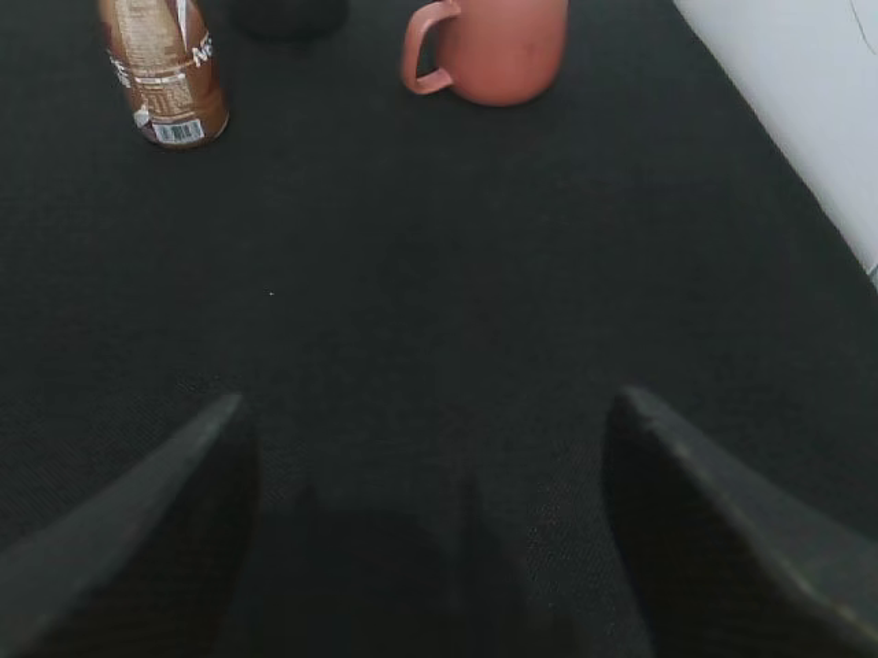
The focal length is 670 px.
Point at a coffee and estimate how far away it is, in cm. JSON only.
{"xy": [162, 71], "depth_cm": 37.8}
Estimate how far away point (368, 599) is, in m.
0.28
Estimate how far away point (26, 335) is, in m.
0.34
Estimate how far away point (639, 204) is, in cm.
38.8
